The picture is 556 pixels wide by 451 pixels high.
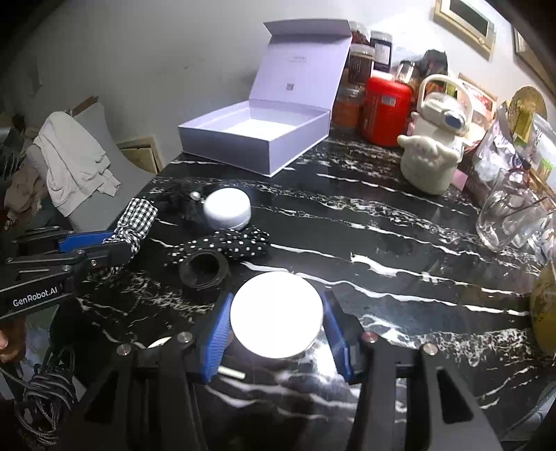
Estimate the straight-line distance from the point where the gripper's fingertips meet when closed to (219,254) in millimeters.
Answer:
75

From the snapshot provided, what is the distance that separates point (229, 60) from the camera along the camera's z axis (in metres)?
0.497

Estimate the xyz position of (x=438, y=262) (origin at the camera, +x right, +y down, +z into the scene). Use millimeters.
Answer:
(191, 26, 197)

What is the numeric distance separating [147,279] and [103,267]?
74 mm

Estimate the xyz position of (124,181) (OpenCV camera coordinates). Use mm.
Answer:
(-668, -257, 748)

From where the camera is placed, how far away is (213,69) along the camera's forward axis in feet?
1.726

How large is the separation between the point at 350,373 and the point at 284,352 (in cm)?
3.9

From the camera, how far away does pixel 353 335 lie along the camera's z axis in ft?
0.248

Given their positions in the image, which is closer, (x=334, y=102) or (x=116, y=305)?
(x=116, y=305)

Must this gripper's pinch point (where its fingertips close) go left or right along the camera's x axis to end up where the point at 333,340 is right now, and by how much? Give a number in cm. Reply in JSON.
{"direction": "right", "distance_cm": 2.4}

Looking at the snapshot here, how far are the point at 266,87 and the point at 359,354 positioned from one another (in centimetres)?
55.6

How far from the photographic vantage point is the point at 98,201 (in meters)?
0.623

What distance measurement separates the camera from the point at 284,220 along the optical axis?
0.243m

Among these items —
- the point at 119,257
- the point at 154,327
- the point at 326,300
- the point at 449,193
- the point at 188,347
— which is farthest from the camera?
the point at 449,193

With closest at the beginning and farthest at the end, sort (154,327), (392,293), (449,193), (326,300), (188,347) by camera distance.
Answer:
(188,347) < (326,300) < (154,327) < (392,293) < (449,193)

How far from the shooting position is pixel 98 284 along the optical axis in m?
0.181

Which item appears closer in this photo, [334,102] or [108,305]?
[108,305]

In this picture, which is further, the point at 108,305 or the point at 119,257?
the point at 108,305

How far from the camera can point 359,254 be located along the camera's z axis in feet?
0.685

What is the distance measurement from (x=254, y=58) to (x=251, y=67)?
0.112 ft

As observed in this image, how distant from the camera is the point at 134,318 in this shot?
6.30 inches

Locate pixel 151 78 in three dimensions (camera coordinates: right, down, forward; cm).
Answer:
(-49.7, -64.7, 56.0)

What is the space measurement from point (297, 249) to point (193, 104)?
2.451ft

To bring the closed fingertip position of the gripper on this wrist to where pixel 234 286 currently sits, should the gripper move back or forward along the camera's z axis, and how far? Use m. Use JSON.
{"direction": "forward", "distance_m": 0.058}

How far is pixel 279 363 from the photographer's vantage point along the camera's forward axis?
0.464ft

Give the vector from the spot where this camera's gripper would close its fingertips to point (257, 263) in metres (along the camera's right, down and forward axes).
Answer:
(-0.019, -0.014, 0.075)

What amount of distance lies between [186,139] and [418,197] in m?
0.421
